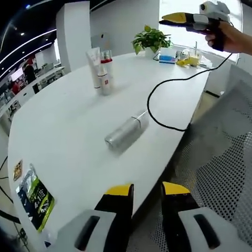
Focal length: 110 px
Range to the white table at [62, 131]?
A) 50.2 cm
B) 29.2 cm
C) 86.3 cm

B) 29.2 cm

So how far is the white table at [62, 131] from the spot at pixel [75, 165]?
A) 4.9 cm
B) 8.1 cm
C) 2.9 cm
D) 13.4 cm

D) 13.4 cm

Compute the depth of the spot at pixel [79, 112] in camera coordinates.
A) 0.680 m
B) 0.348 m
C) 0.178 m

B) 0.348 m

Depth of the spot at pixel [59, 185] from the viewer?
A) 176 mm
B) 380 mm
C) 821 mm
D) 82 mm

A) 176 mm

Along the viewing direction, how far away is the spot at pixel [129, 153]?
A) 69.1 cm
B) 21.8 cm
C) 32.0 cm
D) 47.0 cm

B) 21.8 cm

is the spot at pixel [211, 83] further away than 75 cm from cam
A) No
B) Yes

B) Yes

